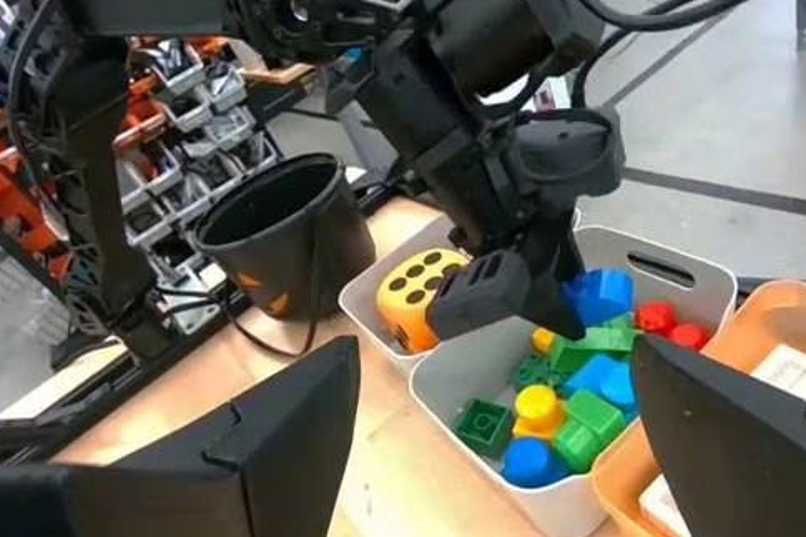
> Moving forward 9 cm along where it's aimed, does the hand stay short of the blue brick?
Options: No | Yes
Yes
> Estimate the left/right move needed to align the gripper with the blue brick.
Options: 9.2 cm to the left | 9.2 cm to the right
9.2 cm to the right
